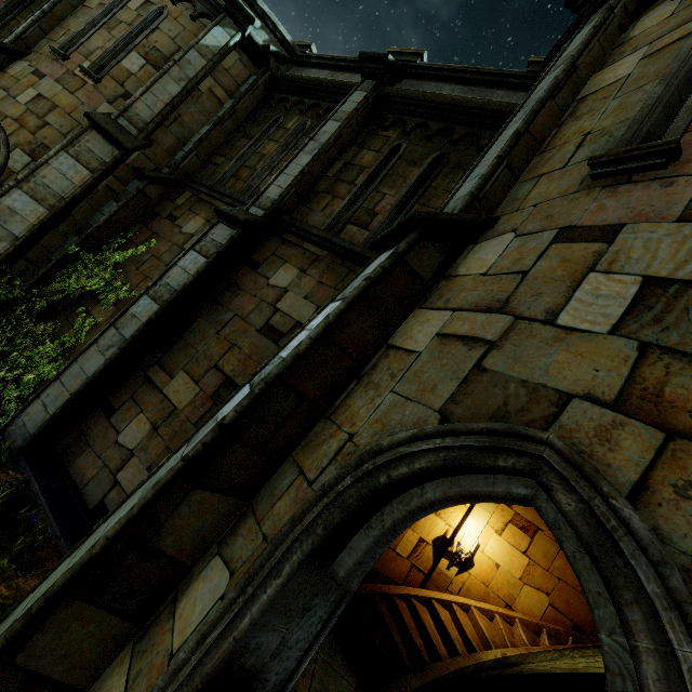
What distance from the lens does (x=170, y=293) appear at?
5.95m

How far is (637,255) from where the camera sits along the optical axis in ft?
6.77

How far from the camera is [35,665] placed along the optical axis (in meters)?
2.45

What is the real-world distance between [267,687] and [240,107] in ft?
35.7

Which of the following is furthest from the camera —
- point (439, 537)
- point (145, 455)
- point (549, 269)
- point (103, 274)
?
point (439, 537)

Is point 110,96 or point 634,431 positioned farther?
point 110,96

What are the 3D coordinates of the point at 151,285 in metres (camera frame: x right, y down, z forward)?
(-3.46, -1.07, 6.16)

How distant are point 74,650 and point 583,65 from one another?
7.19m

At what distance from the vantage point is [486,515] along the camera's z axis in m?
8.82

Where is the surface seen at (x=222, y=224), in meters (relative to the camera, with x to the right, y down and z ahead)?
(-2.32, -2.28, 6.49)

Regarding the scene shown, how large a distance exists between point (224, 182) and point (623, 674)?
941 centimetres

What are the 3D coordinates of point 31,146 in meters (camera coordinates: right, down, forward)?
(-6.90, -4.39, 7.61)

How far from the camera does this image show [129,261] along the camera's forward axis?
7645 mm

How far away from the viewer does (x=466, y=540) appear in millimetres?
8711

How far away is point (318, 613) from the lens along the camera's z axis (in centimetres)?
220

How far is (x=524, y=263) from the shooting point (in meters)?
2.61

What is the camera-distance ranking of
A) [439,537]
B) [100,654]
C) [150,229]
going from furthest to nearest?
1. [439,537]
2. [150,229]
3. [100,654]

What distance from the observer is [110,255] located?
762 centimetres

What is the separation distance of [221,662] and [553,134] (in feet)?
17.2

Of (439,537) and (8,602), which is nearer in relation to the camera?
(8,602)

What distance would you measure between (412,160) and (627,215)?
510 centimetres

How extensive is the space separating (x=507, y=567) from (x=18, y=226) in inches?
523
